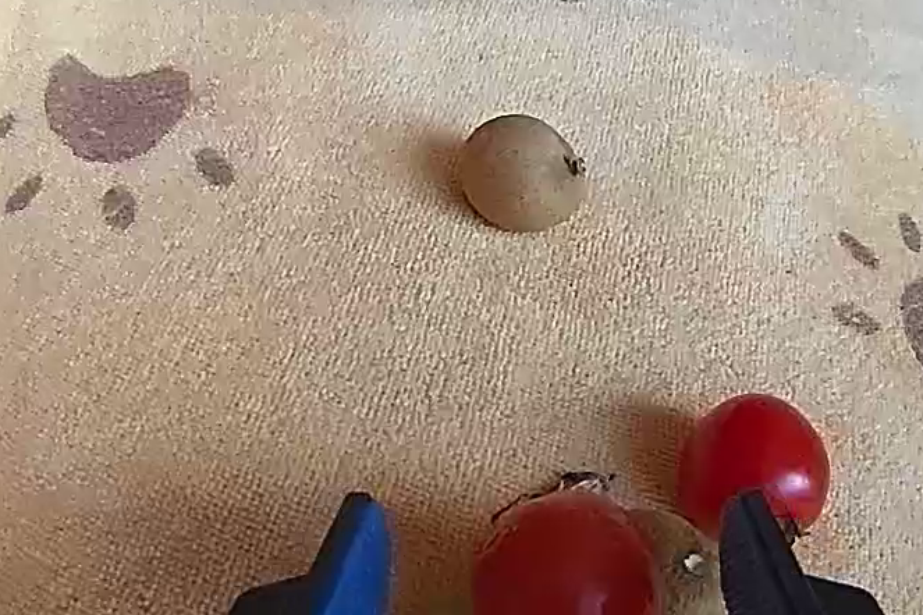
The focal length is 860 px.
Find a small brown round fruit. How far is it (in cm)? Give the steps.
Position in the image: (519, 174)
Edge pixels: (478, 127), (559, 222)
Span in pixels = √((559 − 478)² + (222 − 127)²) = 125 px
Actual span ≈ 2.8 cm
Depth = focal length × actual span / span in pixels = 860 × 2.8 / 125 = 19.3 cm
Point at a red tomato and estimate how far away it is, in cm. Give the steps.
Position in the image: (565, 569)
Edge pixels: (472, 590), (657, 590)
Span in pixels = 657 − 472 = 185 px
Actual span ≈ 2.5 cm
Depth = focal length × actual span / span in pixels = 860 × 2.5 / 185 = 11.6 cm
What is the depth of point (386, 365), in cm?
16.8
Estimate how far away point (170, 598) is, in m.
0.13
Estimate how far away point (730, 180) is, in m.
0.23
